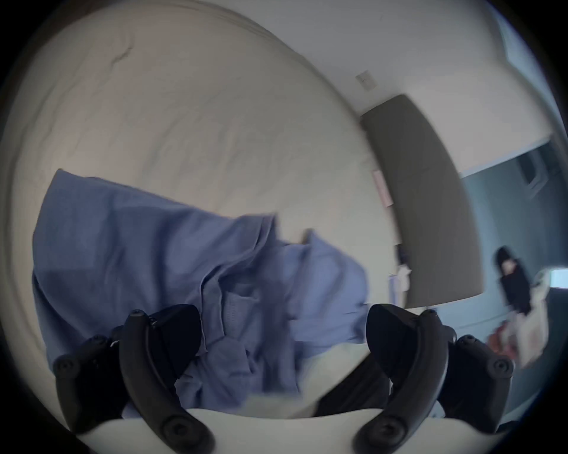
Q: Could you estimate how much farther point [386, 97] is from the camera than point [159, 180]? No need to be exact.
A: About 83 cm.
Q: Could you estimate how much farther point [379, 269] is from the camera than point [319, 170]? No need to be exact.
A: About 15 cm.
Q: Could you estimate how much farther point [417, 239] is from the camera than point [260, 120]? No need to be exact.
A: About 52 cm.
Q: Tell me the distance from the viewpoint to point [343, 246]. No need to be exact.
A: About 31 cm.
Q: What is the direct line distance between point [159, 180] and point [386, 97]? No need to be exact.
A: About 165 cm.
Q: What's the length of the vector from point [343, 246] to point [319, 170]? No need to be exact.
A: About 16 cm.
